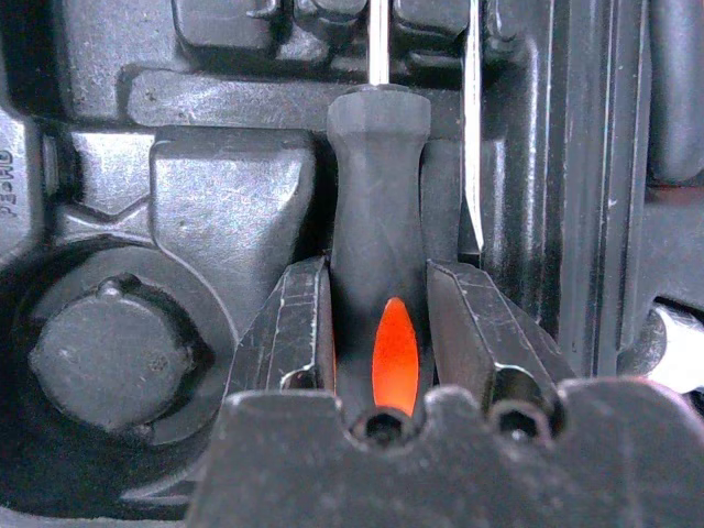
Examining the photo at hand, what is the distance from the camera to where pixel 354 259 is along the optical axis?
0.09 meters

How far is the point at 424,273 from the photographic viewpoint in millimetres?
92

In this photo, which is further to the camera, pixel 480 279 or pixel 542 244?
pixel 542 244

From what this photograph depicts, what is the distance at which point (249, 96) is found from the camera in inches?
4.14

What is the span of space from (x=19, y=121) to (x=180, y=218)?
1.36 inches

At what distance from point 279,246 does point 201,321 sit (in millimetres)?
26

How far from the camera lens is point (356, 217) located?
0.09 m

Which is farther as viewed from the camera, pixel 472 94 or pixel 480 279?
pixel 472 94

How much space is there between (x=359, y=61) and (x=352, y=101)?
27mm

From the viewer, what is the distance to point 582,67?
97mm

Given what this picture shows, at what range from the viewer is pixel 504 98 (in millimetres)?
105

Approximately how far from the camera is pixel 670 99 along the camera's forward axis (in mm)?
99

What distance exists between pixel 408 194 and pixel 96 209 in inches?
2.68

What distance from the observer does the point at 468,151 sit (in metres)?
0.10

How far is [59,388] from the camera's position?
88 mm

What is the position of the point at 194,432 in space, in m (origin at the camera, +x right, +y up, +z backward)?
(-0.035, -0.039, -0.097)

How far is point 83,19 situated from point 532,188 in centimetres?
11.1

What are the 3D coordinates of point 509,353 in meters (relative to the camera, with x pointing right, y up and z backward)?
(0.023, -0.013, -0.063)

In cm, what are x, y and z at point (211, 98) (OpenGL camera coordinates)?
(-3.3, 3.9, -10.4)

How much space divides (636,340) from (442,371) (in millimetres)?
58
